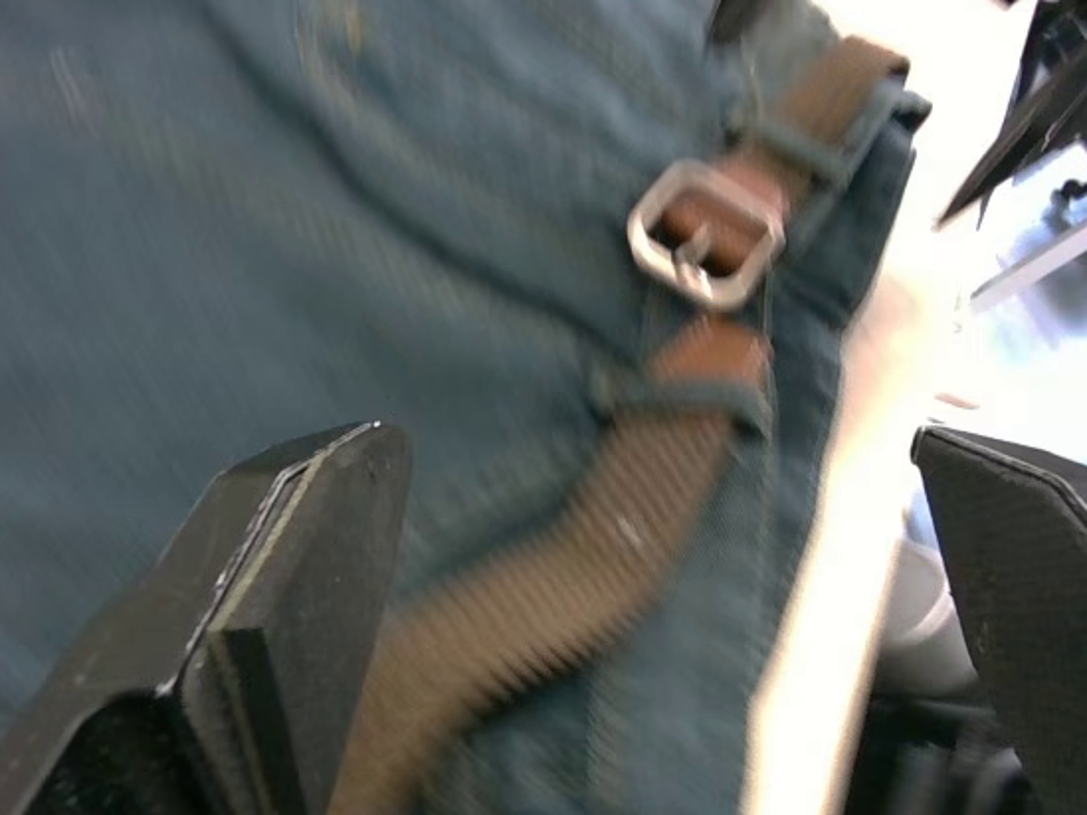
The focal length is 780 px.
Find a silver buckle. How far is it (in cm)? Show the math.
Pixel: (680, 266)
Edge pixels: (644, 197), (764, 274)
Apparent size = √((764 - 644)² + (274 - 197)²) = 143 px
Physical size ≈ 4.1 cm
Distance = focal length × physical size / apparent size = 780 × 4.1 / 143 = 22.4 cm
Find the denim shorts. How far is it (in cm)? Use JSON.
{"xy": [305, 190], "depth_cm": 18.3}
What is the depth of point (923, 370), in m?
0.27
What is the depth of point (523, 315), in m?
0.19
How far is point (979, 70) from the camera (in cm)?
39.0
